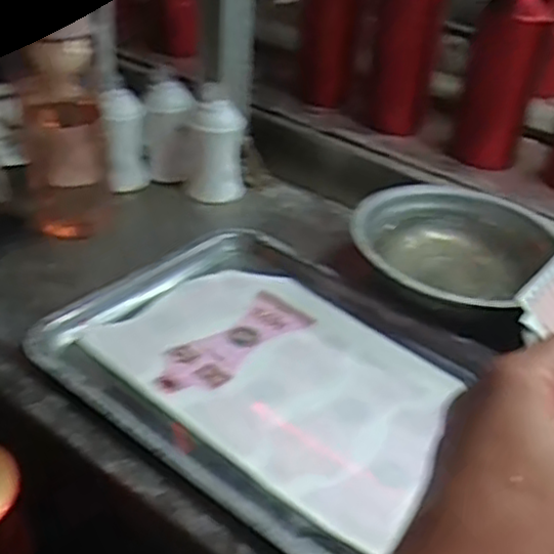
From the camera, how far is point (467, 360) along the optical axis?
589mm

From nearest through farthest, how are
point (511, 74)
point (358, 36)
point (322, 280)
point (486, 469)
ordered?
point (486, 469) < point (322, 280) < point (511, 74) < point (358, 36)

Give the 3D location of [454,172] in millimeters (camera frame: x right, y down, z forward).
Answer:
(213, -125, 873)

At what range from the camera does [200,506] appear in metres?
0.454

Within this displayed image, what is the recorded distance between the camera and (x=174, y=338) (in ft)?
1.981

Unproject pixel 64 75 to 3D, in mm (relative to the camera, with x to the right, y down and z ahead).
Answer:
(-192, -182, 667)

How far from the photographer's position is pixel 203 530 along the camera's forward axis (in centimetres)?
44.5

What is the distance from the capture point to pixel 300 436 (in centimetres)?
52.2

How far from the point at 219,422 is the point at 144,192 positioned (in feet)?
1.243

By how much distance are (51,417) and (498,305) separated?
34.3cm

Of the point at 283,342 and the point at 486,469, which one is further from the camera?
the point at 283,342

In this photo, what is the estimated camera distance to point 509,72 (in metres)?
0.869

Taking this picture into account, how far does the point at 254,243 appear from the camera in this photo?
2.332 ft

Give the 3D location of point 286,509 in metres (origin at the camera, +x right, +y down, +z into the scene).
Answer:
(0.006, 0.149, 0.461)

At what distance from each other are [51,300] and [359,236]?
28.1 cm

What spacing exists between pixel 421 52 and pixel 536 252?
1.123 feet

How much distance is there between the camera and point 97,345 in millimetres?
584

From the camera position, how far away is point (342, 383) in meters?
0.573

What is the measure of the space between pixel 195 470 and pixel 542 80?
68.4cm

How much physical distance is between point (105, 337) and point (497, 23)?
621 millimetres

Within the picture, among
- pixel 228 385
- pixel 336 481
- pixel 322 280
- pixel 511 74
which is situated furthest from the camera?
pixel 511 74

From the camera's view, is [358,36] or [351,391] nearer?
[351,391]

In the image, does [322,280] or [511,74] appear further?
[511,74]
